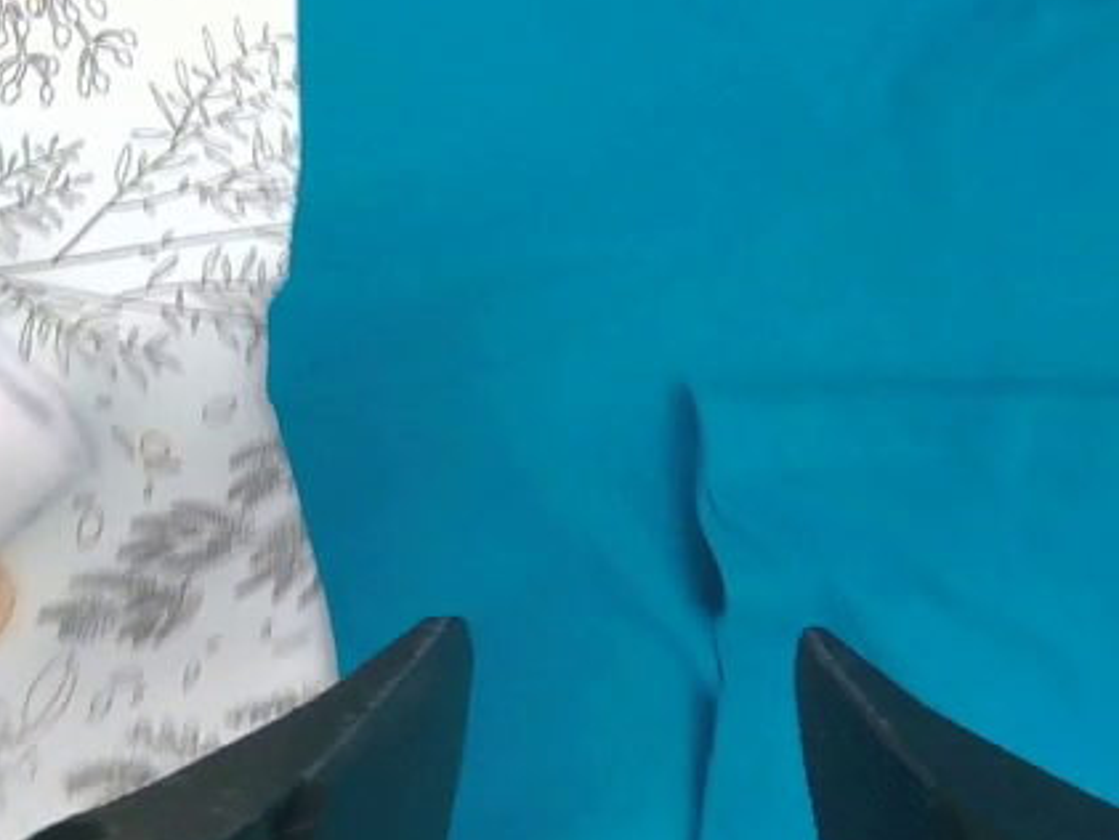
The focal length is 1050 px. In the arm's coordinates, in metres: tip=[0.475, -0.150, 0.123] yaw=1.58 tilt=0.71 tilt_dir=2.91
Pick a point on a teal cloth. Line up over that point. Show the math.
Teal cloth: pixel (657, 136)
Where the gripper would land: (543, 513)
Error right in the image ≈ 0.027 m
Error up in the image ≈ 0.086 m
Image right, in the arm's axes = (cos(yaw), sin(yaw)) = (cos(1.58), sin(1.58)) = (-0.009, 1.000)
Image up, in the arm's axes = (-sin(yaw), cos(yaw)) = (-1.000, -0.009)
Move = error right × image right + error up × image up = 0.027 × (-0.009, 1.000) + 0.086 × (-1.000, -0.009) = (-0.086, 0.026) m
Target = tip + move = (0.475, -0.150) + (-0.086, 0.026) = (0.389, -0.124) m
Distance to move = √((-0.086)² + 0.026²) = 0.090 m
Lined up before moving (within 0.02 m)? 0.090 ≥ 0.02, so no
